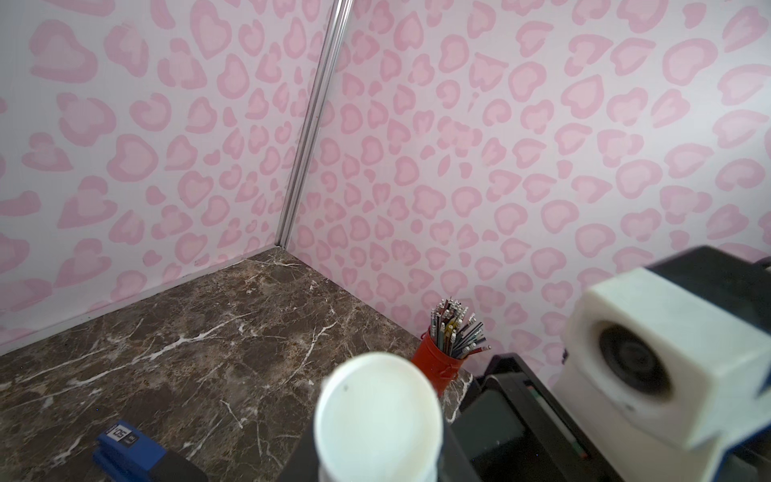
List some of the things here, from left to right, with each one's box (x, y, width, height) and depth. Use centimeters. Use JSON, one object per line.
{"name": "blue stapler", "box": [93, 420, 115, 62], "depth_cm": 29.6}
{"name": "red bucket", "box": [412, 332, 52, 65], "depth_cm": 53.8}

